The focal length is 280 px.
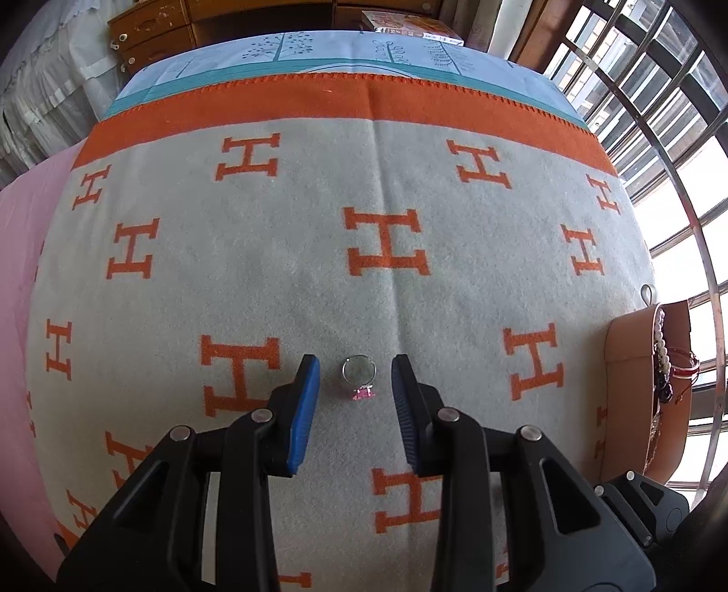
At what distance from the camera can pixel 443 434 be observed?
0.071m

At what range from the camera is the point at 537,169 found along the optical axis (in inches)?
7.69

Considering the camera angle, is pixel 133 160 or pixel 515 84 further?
pixel 515 84

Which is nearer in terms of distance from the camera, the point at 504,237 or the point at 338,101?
the point at 504,237

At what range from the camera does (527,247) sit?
0.552ft

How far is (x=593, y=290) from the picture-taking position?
0.165m

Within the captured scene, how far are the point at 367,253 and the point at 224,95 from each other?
0.209m

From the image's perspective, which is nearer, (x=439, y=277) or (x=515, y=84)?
(x=439, y=277)

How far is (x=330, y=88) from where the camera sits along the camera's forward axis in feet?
0.665

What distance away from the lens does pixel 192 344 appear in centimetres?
13.3

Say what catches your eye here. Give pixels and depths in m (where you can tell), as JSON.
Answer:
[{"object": "blanket", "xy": [282, 237], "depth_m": 0.156}, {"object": "pink-stone ring", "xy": [360, 377]}]

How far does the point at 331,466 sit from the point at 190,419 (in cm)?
8.0

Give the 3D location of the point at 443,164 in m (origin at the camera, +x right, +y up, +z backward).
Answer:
(0.063, 0.088, -0.183)

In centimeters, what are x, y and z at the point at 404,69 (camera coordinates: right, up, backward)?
(5.0, 22.7, -22.6)

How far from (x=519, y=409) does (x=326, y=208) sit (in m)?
0.170

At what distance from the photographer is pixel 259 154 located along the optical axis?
174 millimetres

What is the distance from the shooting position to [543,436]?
0.198ft

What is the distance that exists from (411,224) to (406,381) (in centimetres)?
10.0
